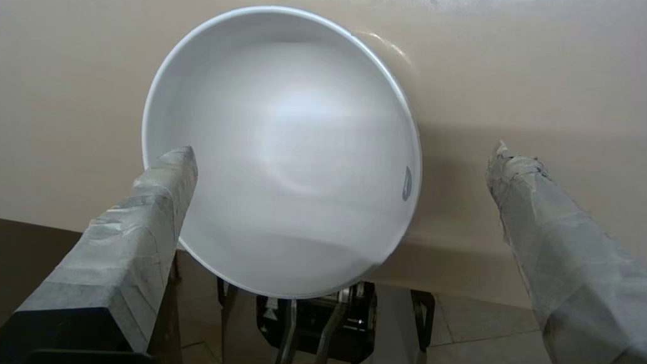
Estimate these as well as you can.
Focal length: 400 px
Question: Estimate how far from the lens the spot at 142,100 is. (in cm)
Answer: 23.0 cm

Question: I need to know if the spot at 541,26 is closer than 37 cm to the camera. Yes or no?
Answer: yes

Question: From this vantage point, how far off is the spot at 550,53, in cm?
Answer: 17.1 cm

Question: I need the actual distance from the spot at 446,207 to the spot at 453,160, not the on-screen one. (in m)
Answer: 0.024 m

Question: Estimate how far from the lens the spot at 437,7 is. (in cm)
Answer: 17.8 cm

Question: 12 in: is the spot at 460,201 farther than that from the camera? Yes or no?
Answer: no

